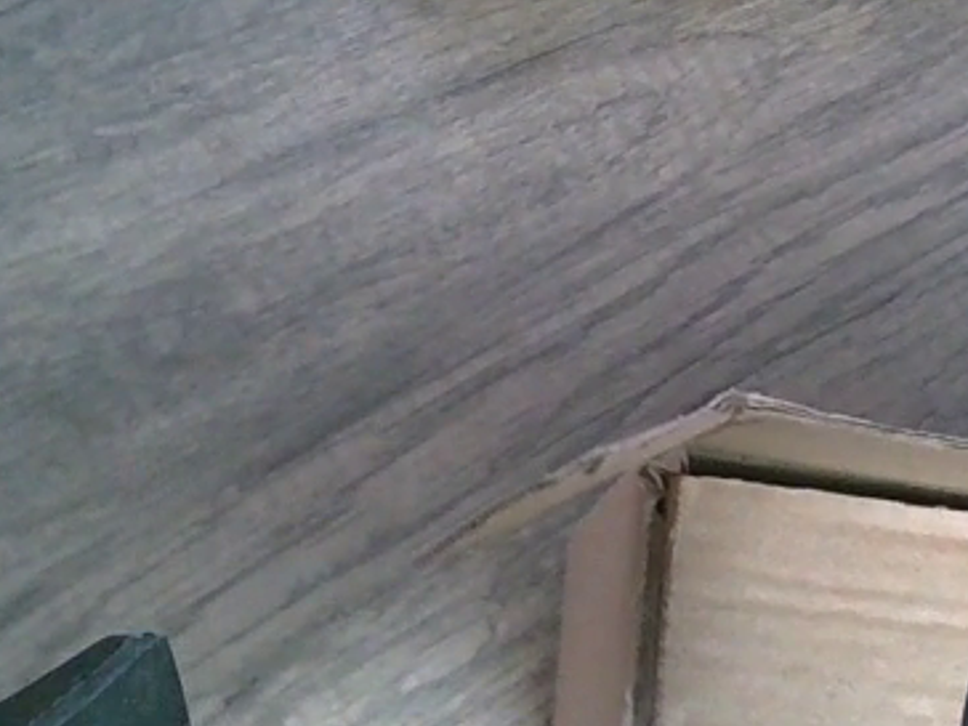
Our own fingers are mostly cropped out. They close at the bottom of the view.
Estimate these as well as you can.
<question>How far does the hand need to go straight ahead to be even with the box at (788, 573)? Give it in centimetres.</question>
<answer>4.2 cm</answer>
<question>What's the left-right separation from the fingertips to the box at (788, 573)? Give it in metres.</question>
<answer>0.029 m right</answer>
